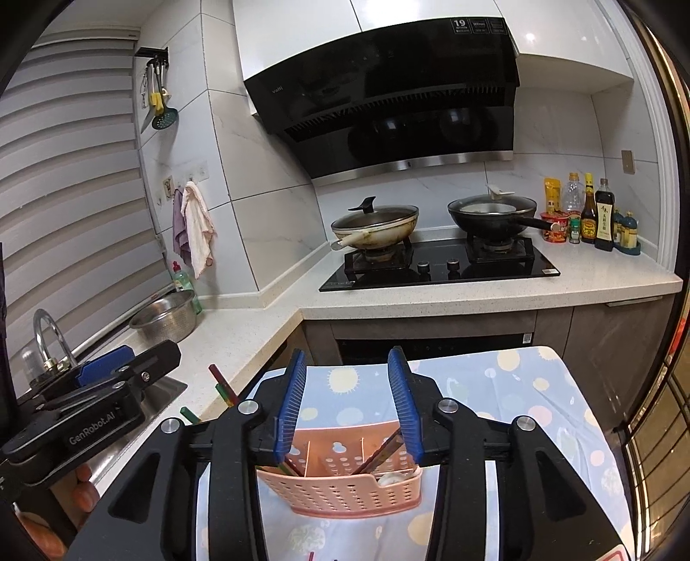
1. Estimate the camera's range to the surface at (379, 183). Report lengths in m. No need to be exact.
1.13 m
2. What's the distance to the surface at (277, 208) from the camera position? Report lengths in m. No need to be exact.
0.96 m
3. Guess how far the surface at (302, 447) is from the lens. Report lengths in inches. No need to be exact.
11 in
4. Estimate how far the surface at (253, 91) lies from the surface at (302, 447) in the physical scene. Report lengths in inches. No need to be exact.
41 in
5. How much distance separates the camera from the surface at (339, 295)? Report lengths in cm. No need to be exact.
82 cm
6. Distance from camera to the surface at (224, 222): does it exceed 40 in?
No
